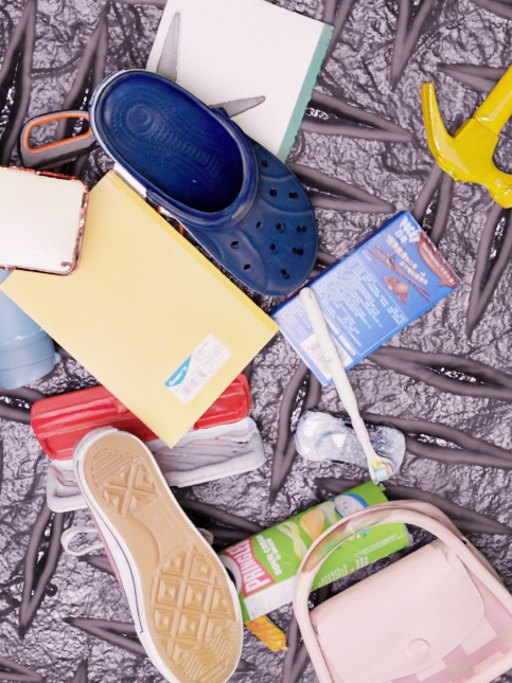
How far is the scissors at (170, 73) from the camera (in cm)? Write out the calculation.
Opposite edges: (23, 163), (264, 97)
True span across the line of sight ≈ 22.3 cm
Span in the image = √((264 - 23)² + (163 - 97)²) = 250 px
Focal length ≈ 970 px
Distance from the camera = focal length × true span / span in the image = 970 × 22.3 / 250 = 86.5 cm
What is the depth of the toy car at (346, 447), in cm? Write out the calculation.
Opposite edges: (294, 432), (406, 452)
True span across the line of sight ≈ 10.6 cm
Span in the image = √((406 - 294)² + (452 - 432)²) = 114 px
Distance from the camera = focal length × true span / span in the image = 970 × 10.6 / 114 = 90.2 cm
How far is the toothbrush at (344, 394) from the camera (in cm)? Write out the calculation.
Opposite edges: (301, 291), (384, 481)
True span across the line of sight ≈ 18.7 cm
Span in the image = √((384 - 301)² + (481 - 291)²) = 207 px
Distance from the camera = focal length × true span / span in the image = 970 × 18.7 / 207 = 87.6 cm
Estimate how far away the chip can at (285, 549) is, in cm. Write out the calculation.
Opposite edges: (240, 602), (403, 524)
True span across the line of sight ≈ 16.5 cm
Span in the image = √((403 - 240)² + (602 - 524)²) = 181 px
Distance from the camera = focal length × true span / span in the image = 970 × 16.5 / 181 = 88.4 cm
